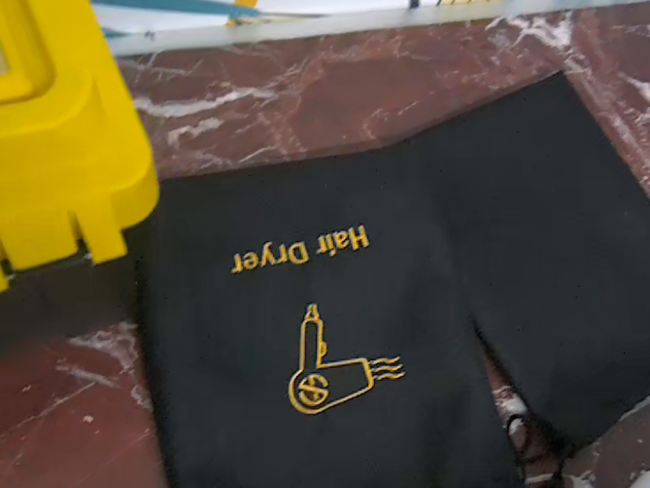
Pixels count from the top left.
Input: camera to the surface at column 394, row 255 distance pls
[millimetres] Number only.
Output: 444
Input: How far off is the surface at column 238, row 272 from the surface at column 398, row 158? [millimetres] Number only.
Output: 142
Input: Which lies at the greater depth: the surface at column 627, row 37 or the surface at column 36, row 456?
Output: surface at column 627, row 37
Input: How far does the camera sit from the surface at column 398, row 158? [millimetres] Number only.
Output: 482
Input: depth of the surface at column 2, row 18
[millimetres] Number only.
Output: 266
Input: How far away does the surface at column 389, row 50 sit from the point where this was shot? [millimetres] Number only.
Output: 548
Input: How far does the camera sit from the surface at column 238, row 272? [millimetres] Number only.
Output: 427
